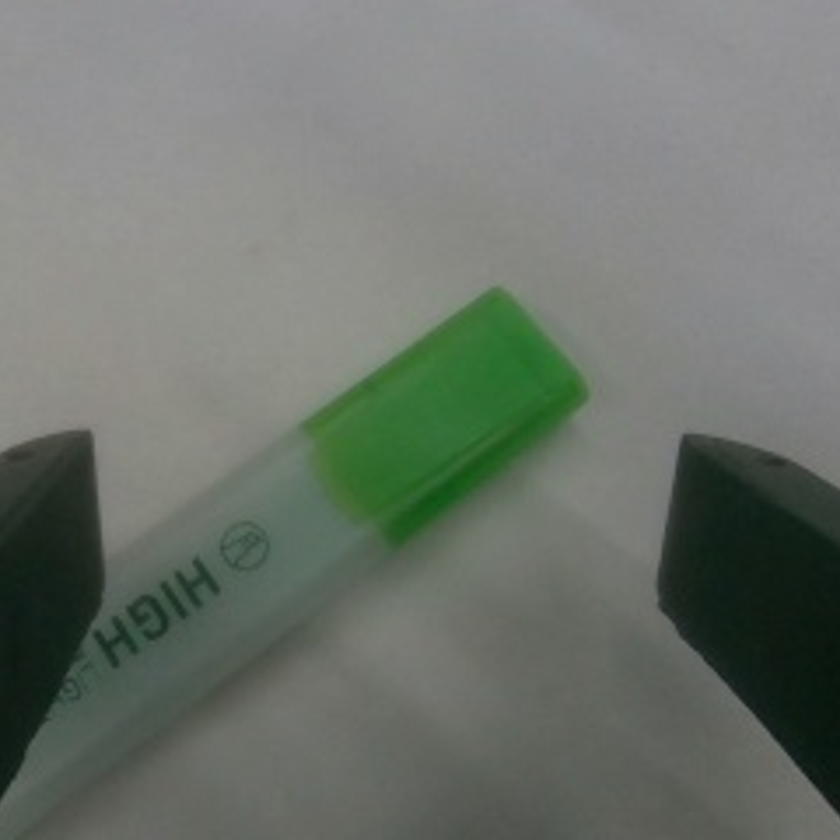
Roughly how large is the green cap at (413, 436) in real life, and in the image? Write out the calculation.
Actual size ≈ 4.1 cm
Endpoints: (333, 496), (544, 340)
Size in pixels = √((544 − 333)² + (496 − 340)²) = 262 px
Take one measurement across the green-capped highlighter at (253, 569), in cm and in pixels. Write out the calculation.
Actual size ≈ 2.3 cm
Endpoints: (200, 500), (296, 625)
Size in pixels = √((296 − 200)² + (625 − 500)²) = 158 px
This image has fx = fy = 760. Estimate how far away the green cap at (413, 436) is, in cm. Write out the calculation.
Depth = focal length × actual size / size in pixels = 760 × 4.1 / 262 = 11.9 cm
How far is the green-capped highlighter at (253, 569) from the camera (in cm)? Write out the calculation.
Depth = focal length × actual size / size in pixels = 760 × 2.3 / 158 = 11.1 cm
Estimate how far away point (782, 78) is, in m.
0.141
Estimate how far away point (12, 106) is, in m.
0.150
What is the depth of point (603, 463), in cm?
12.5
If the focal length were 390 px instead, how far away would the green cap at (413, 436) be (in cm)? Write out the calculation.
Depth = focal length × actual size / size in pixels = 390 × 4.1 / 262 = 6.1 cm
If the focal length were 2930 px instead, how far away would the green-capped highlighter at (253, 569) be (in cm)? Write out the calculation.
Depth = focal length × actual size / size in pixels = 2930 × 2.3 / 158 = 42.7 cm
